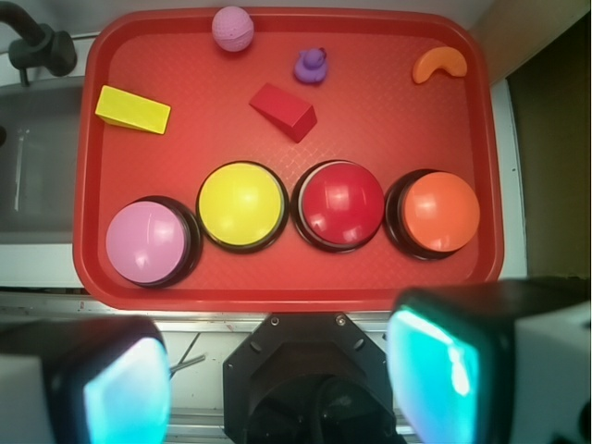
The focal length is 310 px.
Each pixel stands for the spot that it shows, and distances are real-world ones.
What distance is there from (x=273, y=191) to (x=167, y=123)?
0.133 meters

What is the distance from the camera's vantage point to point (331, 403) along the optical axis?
20.4 centimetres

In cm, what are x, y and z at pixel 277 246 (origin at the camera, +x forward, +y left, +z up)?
(28.9, 0.4, -1.9)

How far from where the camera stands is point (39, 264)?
293 millimetres

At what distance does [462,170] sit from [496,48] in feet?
0.421

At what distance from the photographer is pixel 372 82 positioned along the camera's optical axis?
0.305 meters

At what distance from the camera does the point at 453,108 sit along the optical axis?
304 mm

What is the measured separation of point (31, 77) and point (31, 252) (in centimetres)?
19.4

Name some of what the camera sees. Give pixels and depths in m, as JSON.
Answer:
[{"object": "wedge", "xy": [132, 109], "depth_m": 0.285}, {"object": "button", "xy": [241, 204], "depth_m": 0.258}]

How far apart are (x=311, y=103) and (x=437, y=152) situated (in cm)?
13.6

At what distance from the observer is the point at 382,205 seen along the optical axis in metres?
0.273

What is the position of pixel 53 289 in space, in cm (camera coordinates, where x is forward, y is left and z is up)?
(29.1, 22.8, -6.4)

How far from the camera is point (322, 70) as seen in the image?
29.2cm

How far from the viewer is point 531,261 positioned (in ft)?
0.971

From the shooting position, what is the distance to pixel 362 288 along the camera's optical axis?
289mm
